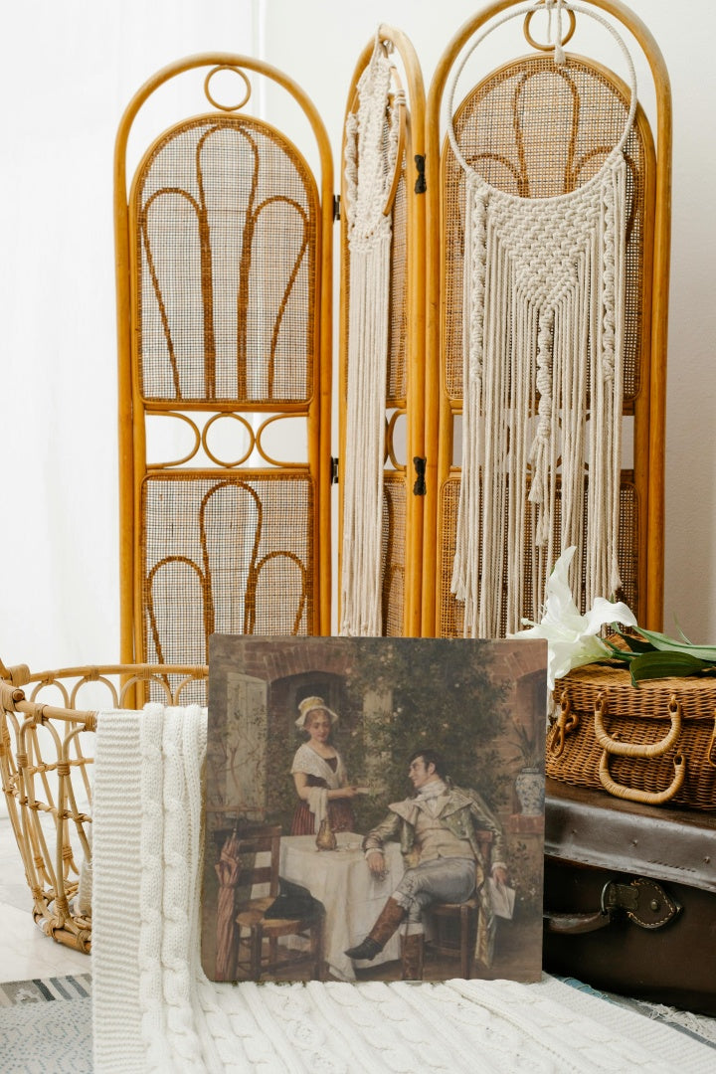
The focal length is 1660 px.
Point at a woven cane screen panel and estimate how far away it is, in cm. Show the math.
Location: (542, 162)
Edge pixels: (458, 398), (552, 59)
Apparent span = √((552 − 458)² + (398 − 59)²) = 352 px
Physical span ≈ 63.2 cm
Distance = focal length × physical span ÷ apparent span = 1660 × 63.2 ÷ 352 = 298.0 cm
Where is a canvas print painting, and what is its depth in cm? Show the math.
Location: (373, 808)
Edge pixels: (279, 980), (466, 641)
Apparent span = √((466 − 279)² + (980 − 641)²) = 387 px
Physical span ≈ 52.9 cm
Distance = focal length × physical span ÷ apparent span = 1660 × 52.9 ÷ 387 = 226.9 cm
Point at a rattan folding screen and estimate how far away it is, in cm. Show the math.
Location: (222, 372)
Edge pixels: (205, 659), (227, 54)
Apparent span = √((227 − 205)² + (659 − 54)²) = 605 px
Physical span ≈ 124.3 cm
Distance = focal length × physical span ÷ apparent span = 1660 × 124.3 ÷ 605 = 341.1 cm
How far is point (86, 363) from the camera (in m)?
4.026
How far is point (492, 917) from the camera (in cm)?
227.4
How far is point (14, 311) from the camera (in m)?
3.925
